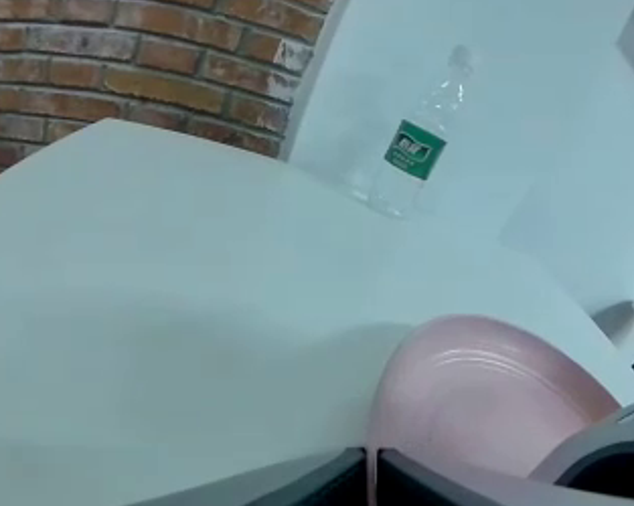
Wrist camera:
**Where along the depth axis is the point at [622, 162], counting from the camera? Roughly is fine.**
It's roughly 0.67 m from the lens.

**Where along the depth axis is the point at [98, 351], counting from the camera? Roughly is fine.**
It's roughly 0.13 m from the lens.

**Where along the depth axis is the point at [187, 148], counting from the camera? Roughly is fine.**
It's roughly 0.37 m from the lens.

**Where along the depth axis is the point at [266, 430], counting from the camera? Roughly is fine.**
It's roughly 0.12 m from the lens.

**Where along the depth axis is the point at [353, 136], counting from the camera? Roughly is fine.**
It's roughly 0.43 m from the lens.

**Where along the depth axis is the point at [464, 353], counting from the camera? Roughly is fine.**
It's roughly 0.17 m from the lens.

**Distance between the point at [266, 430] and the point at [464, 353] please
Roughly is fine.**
It comes to 0.13 m.

